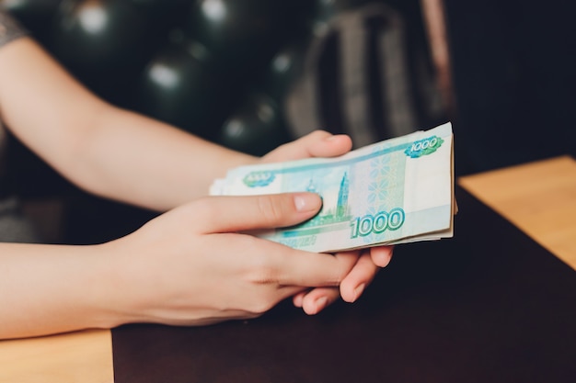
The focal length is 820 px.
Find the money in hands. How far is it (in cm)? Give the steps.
Location: (362, 192)
Endpoints: (212, 194), (453, 185)
Apparent size = √((453 - 212)² + (194 - 185)²) = 241 px
Actual size ≈ 14.5 cm
Distance from the camera = focal length · actual size / apparent size = 820 · 14.5 / 241 = 49.3 cm
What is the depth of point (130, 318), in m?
0.472
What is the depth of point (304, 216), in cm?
48.7
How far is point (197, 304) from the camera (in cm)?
46.1
